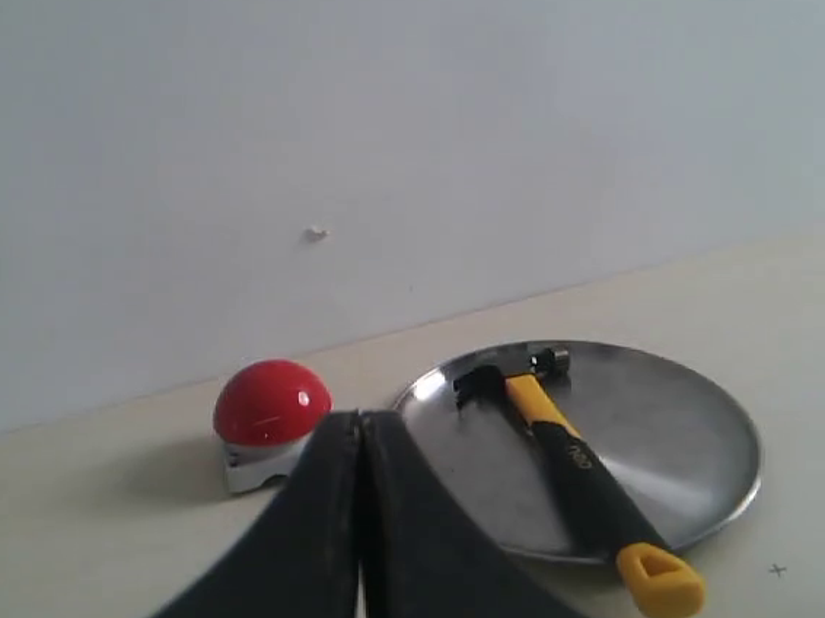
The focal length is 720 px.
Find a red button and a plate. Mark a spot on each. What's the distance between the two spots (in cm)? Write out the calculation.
Red button: at (271, 400), depth ≈ 54.0 cm
Plate: at (687, 436), depth ≈ 53.5 cm
Difference in the image plane ≈ 30.9 cm
Depth difference = 54.0 − 53.5 = 0.5 cm
Distance = √(difference in the image plane² + depth difference²) = √(30.9² + 0.5²) = 30.9 cm
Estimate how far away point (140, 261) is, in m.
0.686
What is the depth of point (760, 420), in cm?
52.9
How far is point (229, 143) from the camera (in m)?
0.666
